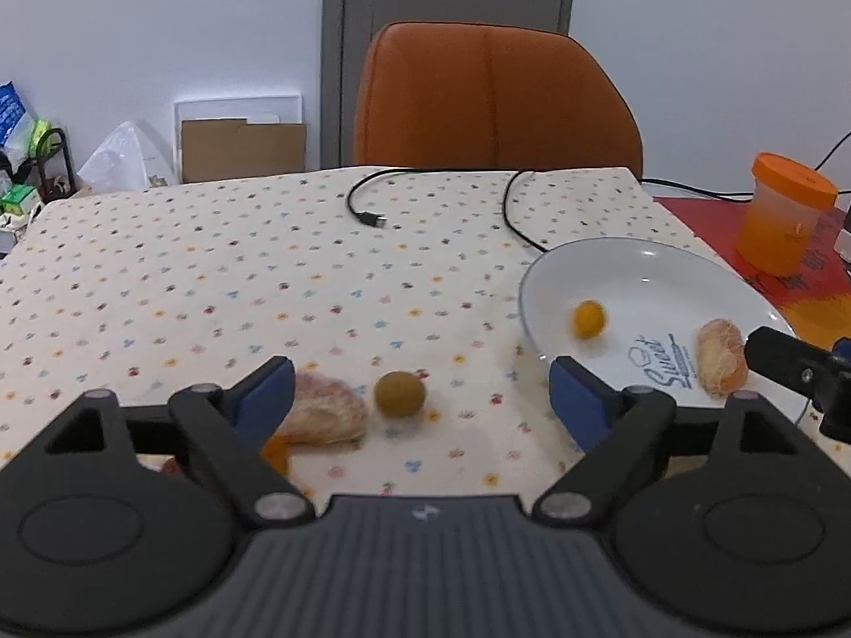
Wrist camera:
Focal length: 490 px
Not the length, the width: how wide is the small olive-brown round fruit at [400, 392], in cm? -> 2.6
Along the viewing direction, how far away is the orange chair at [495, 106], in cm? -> 67.7
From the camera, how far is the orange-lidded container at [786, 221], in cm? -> 37.7
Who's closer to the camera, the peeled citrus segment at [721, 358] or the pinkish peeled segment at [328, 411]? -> pinkish peeled segment
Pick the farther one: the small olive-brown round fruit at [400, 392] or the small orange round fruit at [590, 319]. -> small orange round fruit
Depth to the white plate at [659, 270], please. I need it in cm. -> 34.2
